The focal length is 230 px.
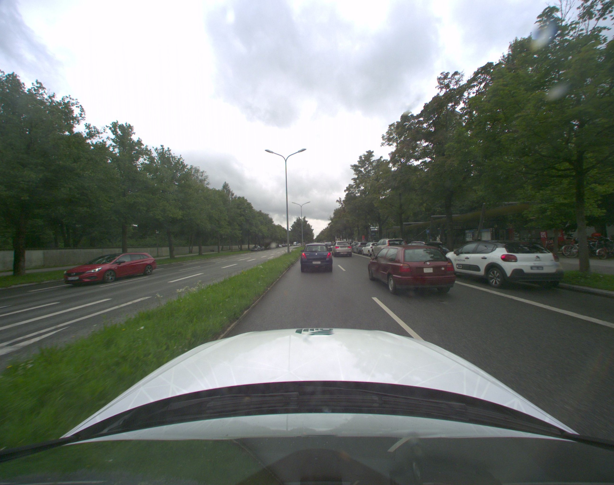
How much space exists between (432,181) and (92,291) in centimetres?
1616

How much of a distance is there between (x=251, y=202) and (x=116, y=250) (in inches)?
1313

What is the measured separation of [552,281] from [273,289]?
8.51 meters

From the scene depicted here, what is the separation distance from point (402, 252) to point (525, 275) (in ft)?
11.9

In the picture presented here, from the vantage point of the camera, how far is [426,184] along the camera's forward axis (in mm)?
13211

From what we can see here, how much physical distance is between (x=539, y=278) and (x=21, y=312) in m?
14.5

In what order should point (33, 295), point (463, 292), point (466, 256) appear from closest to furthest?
point (463, 292) → point (466, 256) → point (33, 295)

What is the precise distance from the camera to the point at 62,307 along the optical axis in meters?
6.56

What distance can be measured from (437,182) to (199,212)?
2767 cm

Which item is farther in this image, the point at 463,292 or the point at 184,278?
the point at 184,278

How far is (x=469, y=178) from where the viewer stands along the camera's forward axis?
13.3m

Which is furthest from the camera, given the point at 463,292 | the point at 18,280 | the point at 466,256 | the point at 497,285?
the point at 18,280

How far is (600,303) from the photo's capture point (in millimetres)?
5207

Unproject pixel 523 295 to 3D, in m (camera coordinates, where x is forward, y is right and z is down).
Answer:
(6.14, 5.68, 1.43)

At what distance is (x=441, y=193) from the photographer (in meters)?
13.8

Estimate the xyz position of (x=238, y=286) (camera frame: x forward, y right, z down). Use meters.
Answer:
(6.64, -2.11, 1.30)

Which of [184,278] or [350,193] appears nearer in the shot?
[184,278]

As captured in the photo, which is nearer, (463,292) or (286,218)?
(463,292)

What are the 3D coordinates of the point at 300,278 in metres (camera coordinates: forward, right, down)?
(9.76, -0.45, 1.56)

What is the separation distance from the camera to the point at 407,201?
2071cm

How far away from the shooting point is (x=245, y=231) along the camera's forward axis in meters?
70.2

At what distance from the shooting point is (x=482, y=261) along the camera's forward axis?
7.75 m

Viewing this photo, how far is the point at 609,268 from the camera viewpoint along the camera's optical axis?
349 inches
